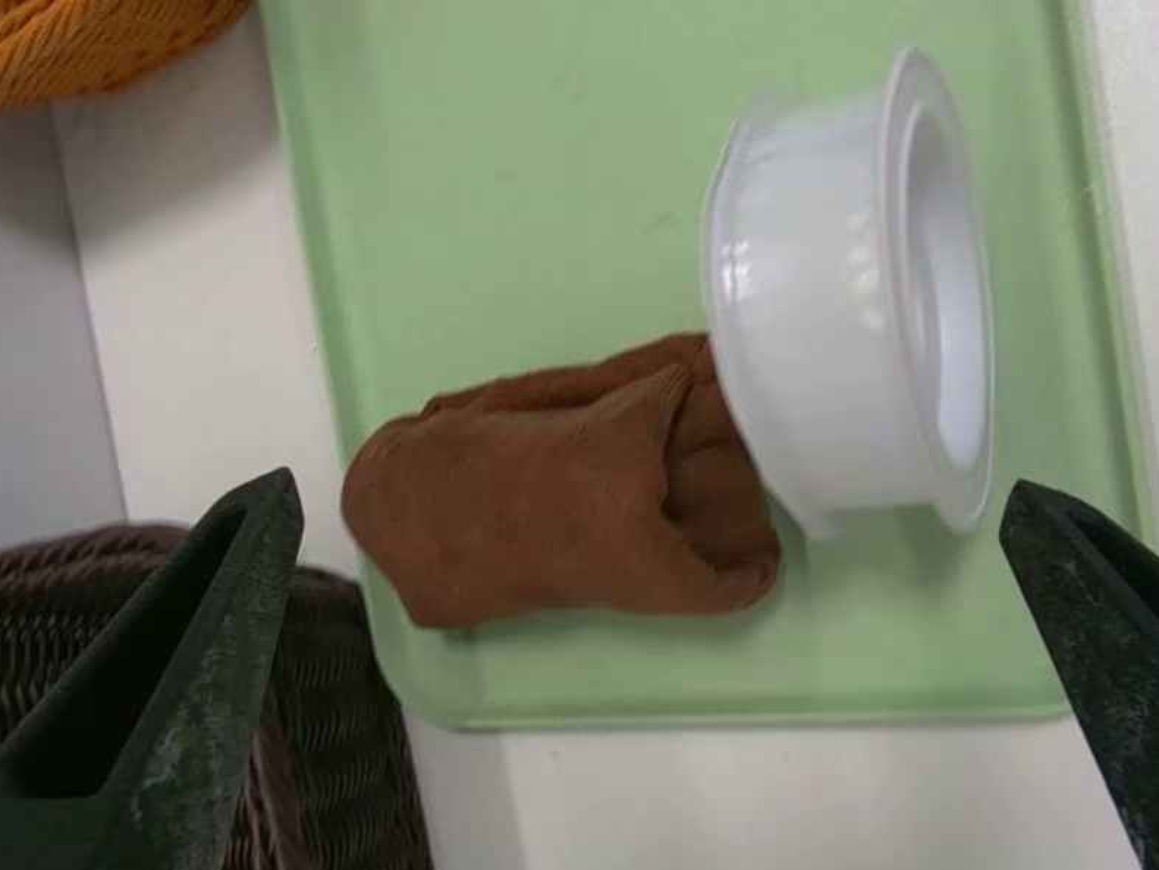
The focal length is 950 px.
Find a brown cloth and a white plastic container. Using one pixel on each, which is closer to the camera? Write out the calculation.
Brown cloth: at (559, 493), depth ≈ 24.8 cm
White plastic container: at (845, 247), depth ≈ 17.3 cm
Depths: 17.3 < 24.8
Closer: white plastic container
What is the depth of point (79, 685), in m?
0.083
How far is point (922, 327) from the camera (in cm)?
18.6
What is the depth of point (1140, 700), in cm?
9.2
